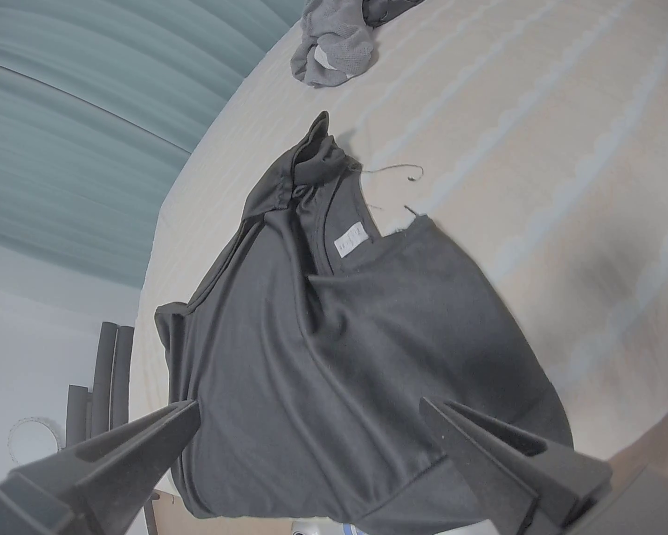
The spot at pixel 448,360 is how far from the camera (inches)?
5 inches

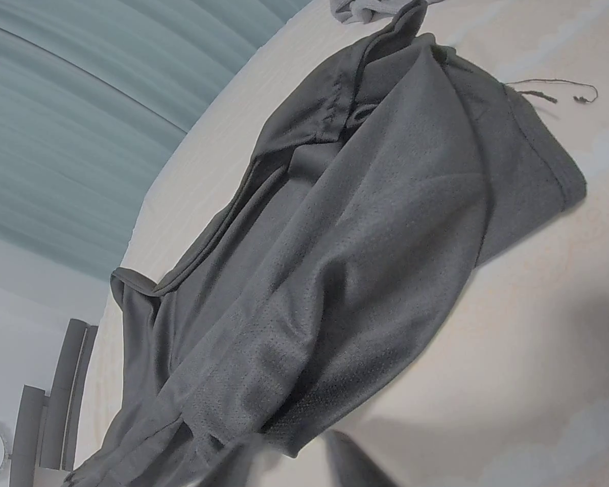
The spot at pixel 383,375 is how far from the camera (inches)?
4 inches

